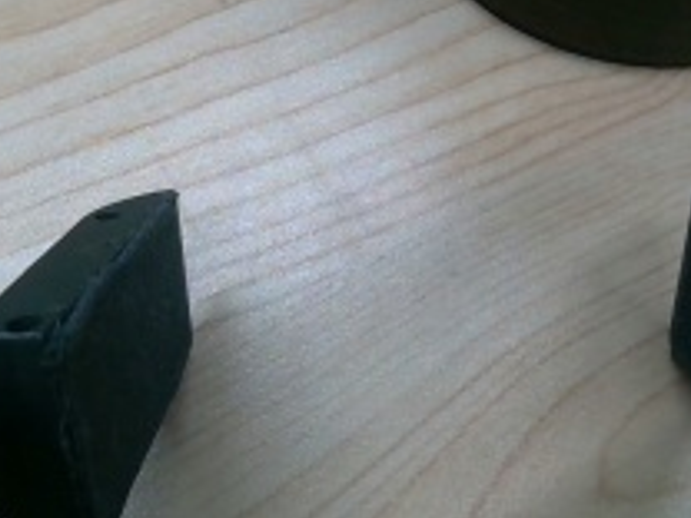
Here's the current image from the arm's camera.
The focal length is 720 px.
Is the spot at pixel (646, 121) nearer than 90 mm to the camera or not?
No

The spot at pixel (101, 423) from the spot at pixel (619, 456), distance?
66 mm

Between the spot at pixel (363, 187) and the spot at pixel (536, 320), how far is it?
34 mm

If you measured straight from the spot at pixel (639, 386) to the spot at pixel (360, 107) with a ruler, what would you get?
62 mm

Looking at this photo, is the spot at pixel (101, 423) or the spot at pixel (536, 320) farther from where the picture was taken?
The spot at pixel (536, 320)

